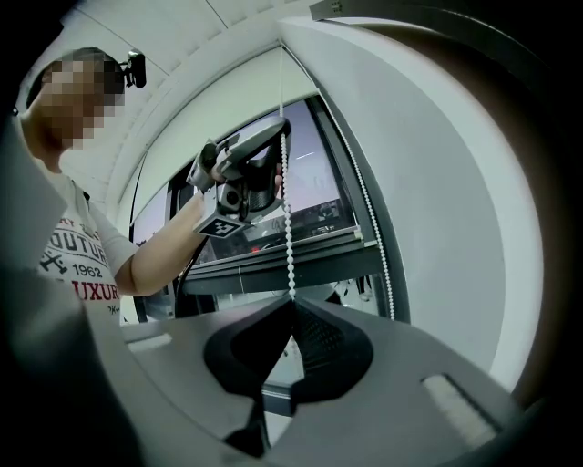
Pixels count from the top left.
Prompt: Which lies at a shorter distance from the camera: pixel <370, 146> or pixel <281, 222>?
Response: Pixel <370, 146>

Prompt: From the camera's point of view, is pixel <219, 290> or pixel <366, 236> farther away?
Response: Pixel <219, 290>

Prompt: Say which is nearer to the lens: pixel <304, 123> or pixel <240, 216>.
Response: Pixel <240, 216>

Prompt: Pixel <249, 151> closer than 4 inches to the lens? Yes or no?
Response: No

